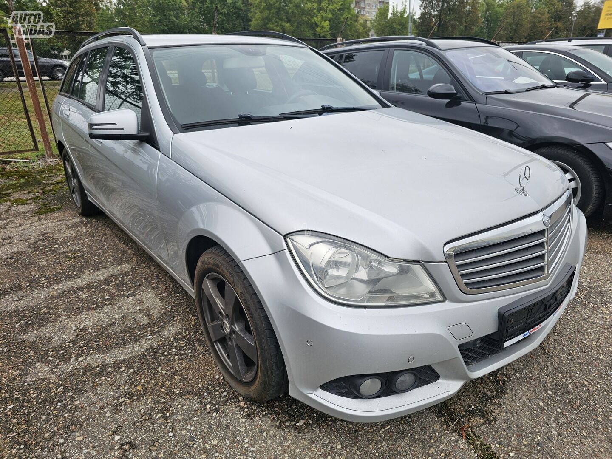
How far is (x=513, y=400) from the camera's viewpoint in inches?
81.0

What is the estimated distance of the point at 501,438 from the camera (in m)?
1.87

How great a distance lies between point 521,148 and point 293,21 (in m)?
76.2

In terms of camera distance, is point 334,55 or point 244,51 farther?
point 334,55

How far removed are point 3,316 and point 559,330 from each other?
349cm

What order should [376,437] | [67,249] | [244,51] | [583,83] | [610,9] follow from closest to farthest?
1. [376,437]
2. [244,51]
3. [67,249]
4. [583,83]
5. [610,9]

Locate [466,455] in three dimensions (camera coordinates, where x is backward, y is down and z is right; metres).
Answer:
(-1.80, 0.92, 0.65)

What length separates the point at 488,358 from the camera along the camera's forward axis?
70.1 inches

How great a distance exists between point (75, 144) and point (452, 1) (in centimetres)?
7377

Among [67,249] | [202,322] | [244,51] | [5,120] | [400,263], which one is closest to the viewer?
[400,263]

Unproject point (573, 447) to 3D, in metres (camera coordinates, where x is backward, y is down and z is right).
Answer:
(-1.82, 0.90, 1.10)

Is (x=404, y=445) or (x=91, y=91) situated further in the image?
(x=91, y=91)

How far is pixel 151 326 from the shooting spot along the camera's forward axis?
108 inches

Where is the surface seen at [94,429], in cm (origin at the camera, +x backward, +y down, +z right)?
(-197, 89, -94)

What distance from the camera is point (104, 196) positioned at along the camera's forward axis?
136 inches

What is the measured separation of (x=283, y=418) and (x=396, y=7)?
84.1 meters

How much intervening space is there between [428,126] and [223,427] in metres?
2.02

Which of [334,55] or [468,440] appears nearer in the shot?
[468,440]

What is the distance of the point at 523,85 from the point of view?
4609mm

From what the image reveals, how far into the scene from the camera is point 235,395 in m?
2.16

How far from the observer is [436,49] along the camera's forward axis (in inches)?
188

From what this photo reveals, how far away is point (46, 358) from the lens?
248 cm

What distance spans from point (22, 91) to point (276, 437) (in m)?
7.05
